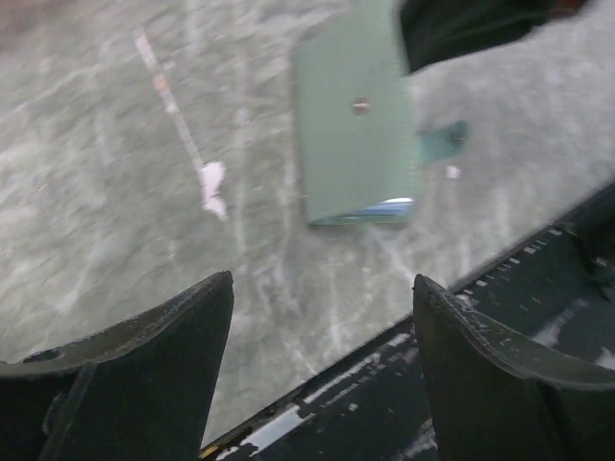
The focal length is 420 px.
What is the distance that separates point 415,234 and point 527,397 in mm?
231

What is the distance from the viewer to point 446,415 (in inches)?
3.91

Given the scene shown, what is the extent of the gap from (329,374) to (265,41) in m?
0.208

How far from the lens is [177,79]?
239 mm

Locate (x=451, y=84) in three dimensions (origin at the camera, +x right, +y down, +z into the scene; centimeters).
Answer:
(11.4, -11.6, 32.1)

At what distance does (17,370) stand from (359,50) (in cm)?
20.3

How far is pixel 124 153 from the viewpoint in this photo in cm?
22.2

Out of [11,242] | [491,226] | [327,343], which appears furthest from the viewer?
[491,226]

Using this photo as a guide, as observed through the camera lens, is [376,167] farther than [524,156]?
No

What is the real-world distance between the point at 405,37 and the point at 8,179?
7.81 inches

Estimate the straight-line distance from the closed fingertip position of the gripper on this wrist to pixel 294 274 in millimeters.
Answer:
97

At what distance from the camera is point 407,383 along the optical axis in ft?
0.851

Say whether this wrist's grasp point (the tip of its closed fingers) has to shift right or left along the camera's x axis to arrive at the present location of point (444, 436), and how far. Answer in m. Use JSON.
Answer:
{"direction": "right", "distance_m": 0.029}

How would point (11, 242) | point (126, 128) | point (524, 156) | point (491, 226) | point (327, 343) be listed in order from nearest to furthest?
point (11, 242) → point (126, 128) → point (327, 343) → point (491, 226) → point (524, 156)

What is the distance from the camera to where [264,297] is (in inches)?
9.29

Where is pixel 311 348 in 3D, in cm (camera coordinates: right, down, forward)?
(0.3, 6.8, 24.1)

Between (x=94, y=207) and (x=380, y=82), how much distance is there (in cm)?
15.4

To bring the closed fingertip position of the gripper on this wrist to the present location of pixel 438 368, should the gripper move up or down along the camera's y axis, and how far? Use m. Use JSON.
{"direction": "down", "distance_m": 0.018}

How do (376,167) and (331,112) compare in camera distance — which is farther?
(331,112)

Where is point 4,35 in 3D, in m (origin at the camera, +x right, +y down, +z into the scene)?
(-0.146, -0.094, 0.211)

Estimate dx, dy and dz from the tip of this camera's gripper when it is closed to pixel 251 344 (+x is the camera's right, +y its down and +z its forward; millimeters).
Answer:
(-36, 44, 80)

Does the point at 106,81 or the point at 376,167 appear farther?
the point at 106,81

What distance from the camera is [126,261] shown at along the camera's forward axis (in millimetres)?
213

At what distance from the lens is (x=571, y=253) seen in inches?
13.40

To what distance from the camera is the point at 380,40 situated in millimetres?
205

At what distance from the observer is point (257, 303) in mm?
234
